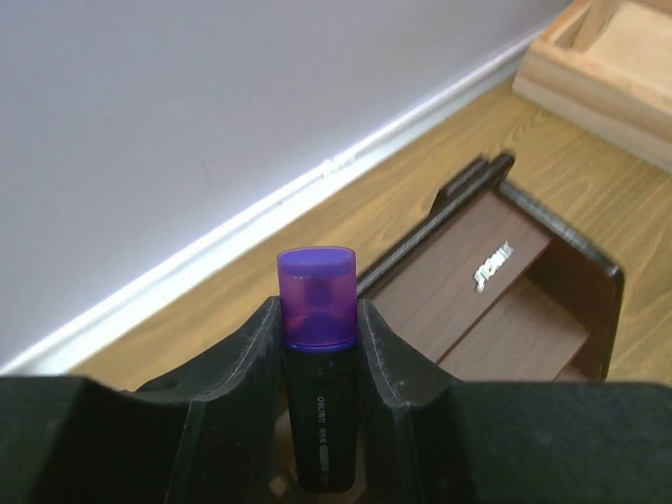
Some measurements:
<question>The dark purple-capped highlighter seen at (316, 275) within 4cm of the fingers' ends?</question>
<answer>yep</answer>
